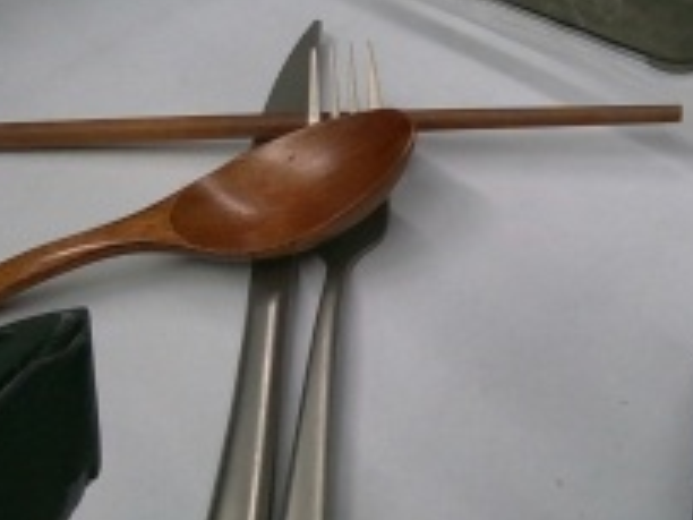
* **the spot at (317, 212) camera range:** 17.6cm
* **the spot at (198, 457) camera range:** 15.7cm
* **the spot at (280, 69) camera range:** 24.7cm
